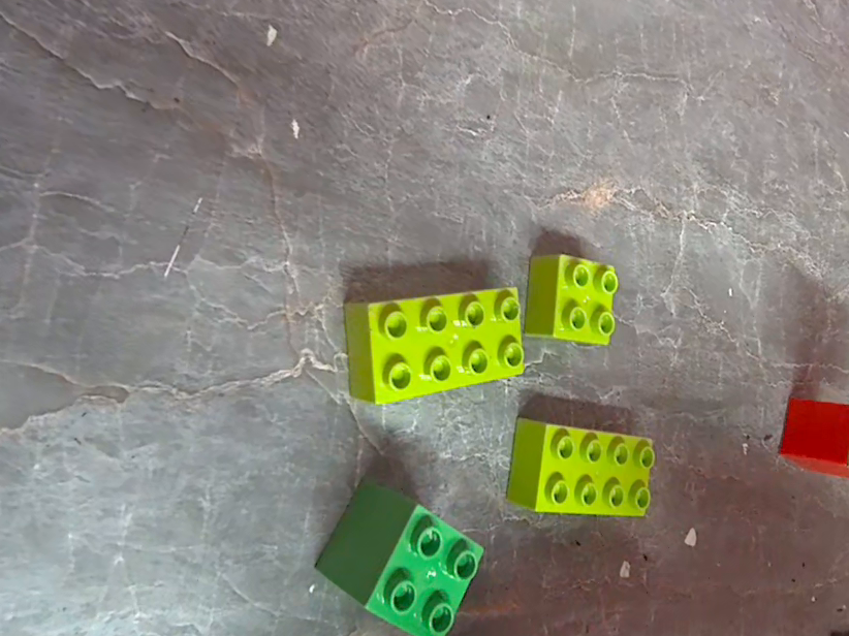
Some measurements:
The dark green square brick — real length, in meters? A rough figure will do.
~0.05 m

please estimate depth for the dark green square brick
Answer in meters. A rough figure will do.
~0.21 m

